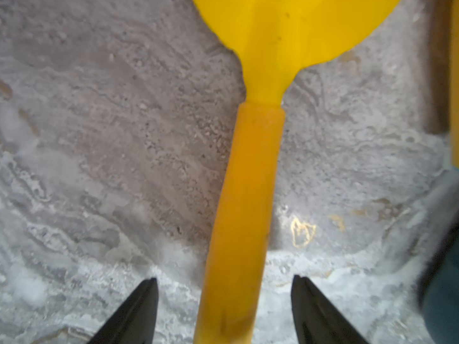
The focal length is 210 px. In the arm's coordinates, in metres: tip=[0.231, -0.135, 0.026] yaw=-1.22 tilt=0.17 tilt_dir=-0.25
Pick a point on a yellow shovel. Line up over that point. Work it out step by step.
Yellow shovel: at (288, 19)
Where the gripper would land: (225, 285)
Gap right in the picture ≈ 0.021 m
Gap up in the picture ≈ 0.099 m
Picture right, in the arm's axes = (cos(yaw), sin(yaw)) = (cos(-1.22), sin(-1.22)) = (0.344, -0.939)
Picture up, in the arm's axes = (-sin(yaw), cos(yaw)) = (0.939, 0.344)
Move = gap right * picture right + gap up * picture up = 0.021 * (0.344, -0.939) + 0.099 * (0.939, 0.344) = (0.100, 0.014) m
Target = tip + move = (0.231, -0.135) + (0.100, 0.014) = (0.331, -0.121) m
Distance to move = sqrt(0.100^2 + 0.014^2) = 0.101 m
Lined up before moving (within 0.02 m)? 0.101 >= 0.02, so no
